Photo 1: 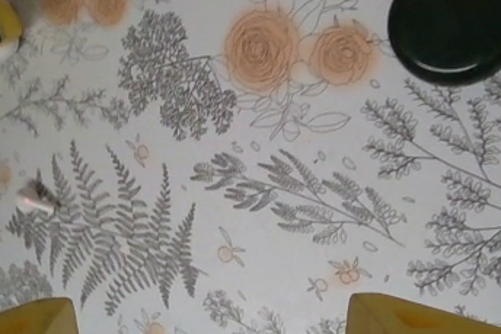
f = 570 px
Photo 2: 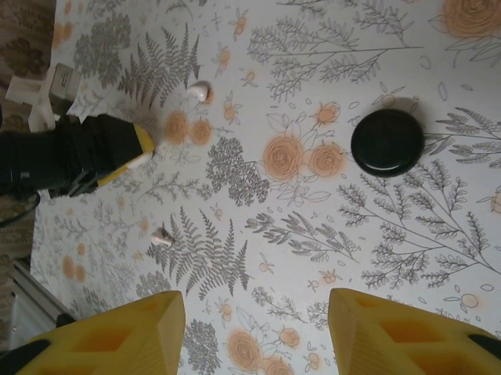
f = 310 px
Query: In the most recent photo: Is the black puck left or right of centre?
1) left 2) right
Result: 2
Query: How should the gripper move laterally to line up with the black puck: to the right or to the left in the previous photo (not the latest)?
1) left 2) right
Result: 2
